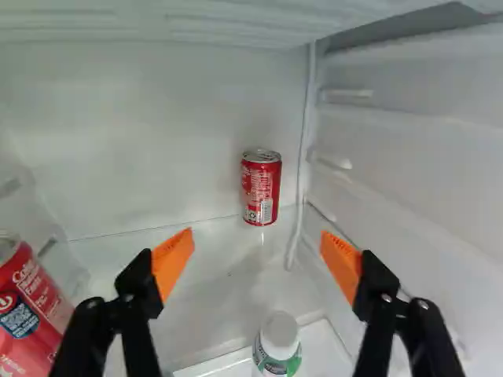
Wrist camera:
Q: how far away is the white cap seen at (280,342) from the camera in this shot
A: 18.5 cm
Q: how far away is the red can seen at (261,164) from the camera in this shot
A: 24.0 cm
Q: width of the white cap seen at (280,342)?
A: 3.8 cm
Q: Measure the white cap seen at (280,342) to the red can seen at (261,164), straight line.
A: 19.3 cm
